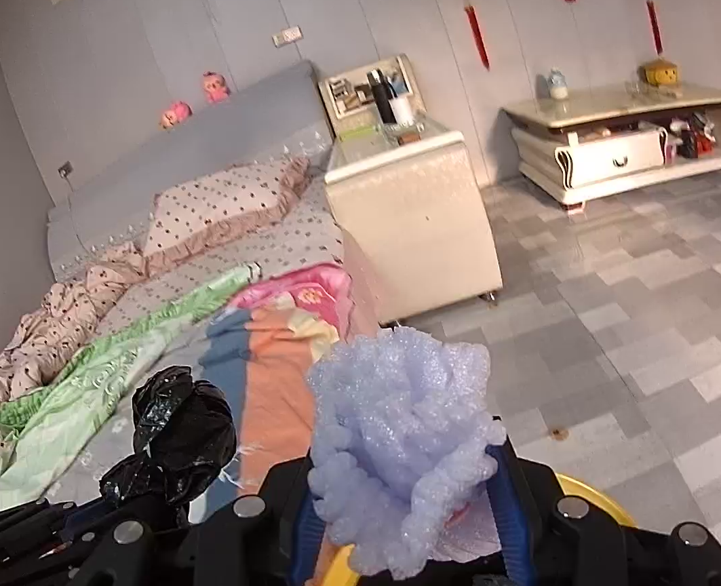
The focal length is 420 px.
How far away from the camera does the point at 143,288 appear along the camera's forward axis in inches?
64.75

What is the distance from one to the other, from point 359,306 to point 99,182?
2.12m

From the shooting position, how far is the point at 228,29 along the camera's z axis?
194.0 centimetres

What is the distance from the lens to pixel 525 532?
0.07 m

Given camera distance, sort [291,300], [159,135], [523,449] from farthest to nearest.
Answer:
1. [159,135]
2. [523,449]
3. [291,300]

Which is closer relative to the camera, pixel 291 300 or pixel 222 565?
pixel 222 565

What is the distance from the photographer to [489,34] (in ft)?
6.39

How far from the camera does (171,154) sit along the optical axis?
2038 mm

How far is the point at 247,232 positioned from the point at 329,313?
1.02 metres

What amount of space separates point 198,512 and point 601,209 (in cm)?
197.8

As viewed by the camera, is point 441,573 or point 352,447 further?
point 441,573

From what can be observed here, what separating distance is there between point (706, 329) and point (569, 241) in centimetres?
75.9

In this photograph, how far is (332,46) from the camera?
6.611 ft

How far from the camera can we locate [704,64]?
1.83 metres

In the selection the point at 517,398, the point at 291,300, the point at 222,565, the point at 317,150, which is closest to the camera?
the point at 222,565

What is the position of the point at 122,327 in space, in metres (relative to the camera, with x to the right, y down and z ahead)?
(-0.879, 0.111, 1.348)

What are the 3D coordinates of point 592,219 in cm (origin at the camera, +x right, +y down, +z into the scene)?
(103.9, -35.3, 166.5)

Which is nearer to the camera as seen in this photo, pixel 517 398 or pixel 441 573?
pixel 441 573

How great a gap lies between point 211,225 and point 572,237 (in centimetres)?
153.3

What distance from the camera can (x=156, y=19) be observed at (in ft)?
6.12

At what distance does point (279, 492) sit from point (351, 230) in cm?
124.7

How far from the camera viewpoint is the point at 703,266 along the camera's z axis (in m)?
1.13

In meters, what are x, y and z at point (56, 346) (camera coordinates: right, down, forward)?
(-1.236, 0.186, 1.341)
